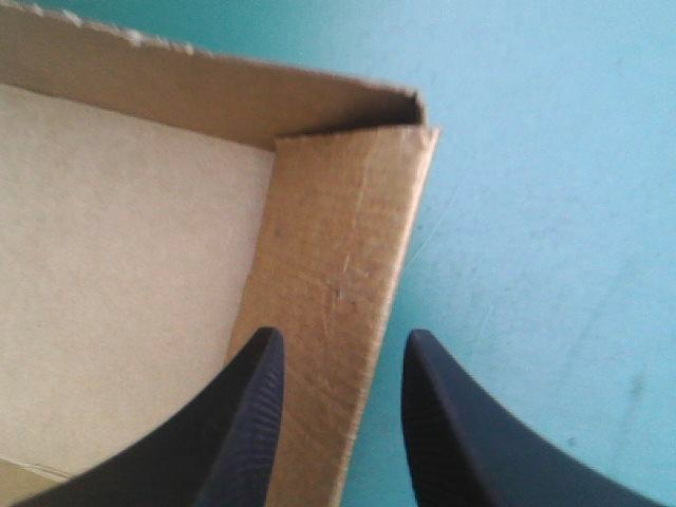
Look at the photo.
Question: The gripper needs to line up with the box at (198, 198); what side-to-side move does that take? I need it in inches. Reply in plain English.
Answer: The side offset from the fingertips to the box at (198, 198) works out to 2.7 inches left.

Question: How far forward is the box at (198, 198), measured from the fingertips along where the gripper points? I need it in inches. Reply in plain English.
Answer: Projected onto the approach axis, the distance from the fingertips to the box at (198, 198) comes to 5.3 inches.

